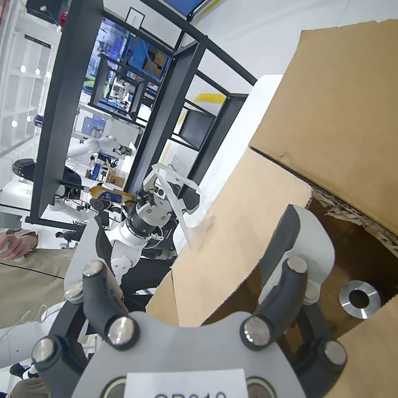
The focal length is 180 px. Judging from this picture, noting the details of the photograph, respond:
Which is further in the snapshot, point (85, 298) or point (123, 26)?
point (123, 26)

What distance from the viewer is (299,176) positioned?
15.3 cm

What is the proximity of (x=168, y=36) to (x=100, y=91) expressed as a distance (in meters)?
1.980

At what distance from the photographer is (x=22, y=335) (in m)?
0.391

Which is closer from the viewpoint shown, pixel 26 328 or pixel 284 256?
pixel 284 256

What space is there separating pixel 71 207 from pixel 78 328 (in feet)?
6.134

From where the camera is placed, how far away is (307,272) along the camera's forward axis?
7.5 centimetres

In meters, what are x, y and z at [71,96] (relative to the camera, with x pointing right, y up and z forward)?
(-0.456, 0.364, 0.624)

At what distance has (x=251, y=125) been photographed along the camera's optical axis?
481mm

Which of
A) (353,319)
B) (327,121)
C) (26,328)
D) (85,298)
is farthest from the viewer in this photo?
(26,328)

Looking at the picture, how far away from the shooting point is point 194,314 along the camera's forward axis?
0.223m

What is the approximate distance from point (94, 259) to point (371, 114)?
0.600ft

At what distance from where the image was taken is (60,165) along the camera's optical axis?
775 mm

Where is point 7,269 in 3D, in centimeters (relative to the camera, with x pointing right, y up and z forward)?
(-71.0, -26.3, 63.6)

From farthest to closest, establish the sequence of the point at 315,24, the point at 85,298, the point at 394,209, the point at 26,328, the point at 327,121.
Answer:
the point at 315,24 > the point at 26,328 > the point at 327,121 > the point at 394,209 > the point at 85,298

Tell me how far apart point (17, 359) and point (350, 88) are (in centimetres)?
72.4

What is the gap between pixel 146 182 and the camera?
36.3 cm

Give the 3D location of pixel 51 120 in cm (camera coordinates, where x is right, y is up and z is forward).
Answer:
(-43.1, 22.7, 51.3)

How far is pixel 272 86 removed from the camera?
441 millimetres

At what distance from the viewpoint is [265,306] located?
6.4cm

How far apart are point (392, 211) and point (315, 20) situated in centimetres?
167.5

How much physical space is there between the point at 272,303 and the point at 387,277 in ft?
0.710

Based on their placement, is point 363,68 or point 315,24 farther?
point 315,24
